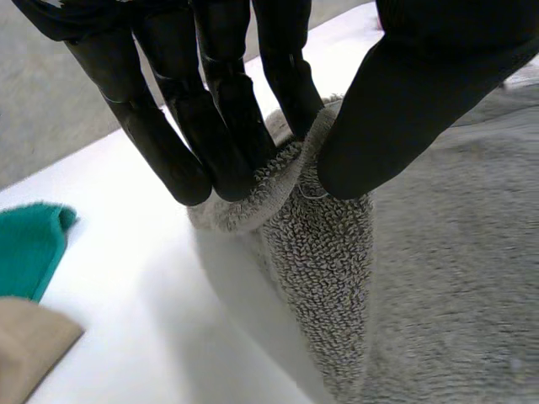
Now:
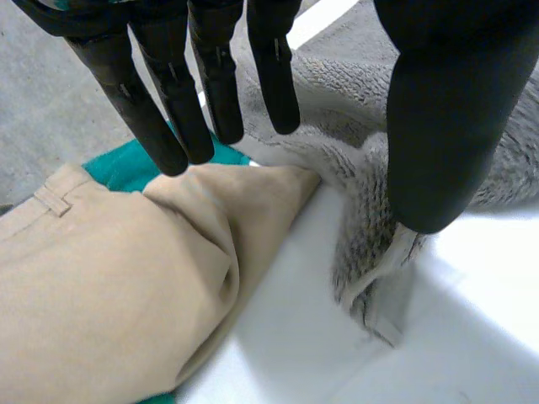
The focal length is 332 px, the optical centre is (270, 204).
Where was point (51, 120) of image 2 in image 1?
out of view
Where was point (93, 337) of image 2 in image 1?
out of view
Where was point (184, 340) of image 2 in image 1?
out of view
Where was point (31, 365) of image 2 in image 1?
out of view
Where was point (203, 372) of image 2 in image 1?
out of view
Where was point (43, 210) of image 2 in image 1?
out of view
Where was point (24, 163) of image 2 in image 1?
out of view
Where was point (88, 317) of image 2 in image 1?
out of view
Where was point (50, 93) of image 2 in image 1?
out of view
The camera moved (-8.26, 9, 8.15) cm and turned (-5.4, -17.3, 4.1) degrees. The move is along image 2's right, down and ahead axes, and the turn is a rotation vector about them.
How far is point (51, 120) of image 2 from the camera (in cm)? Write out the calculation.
In image 1: out of view, so can't triangulate
Estimated depth: about 51.0 cm
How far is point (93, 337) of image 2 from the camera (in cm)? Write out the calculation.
In image 1: out of view, so can't triangulate
Estimated depth: about 13.8 cm
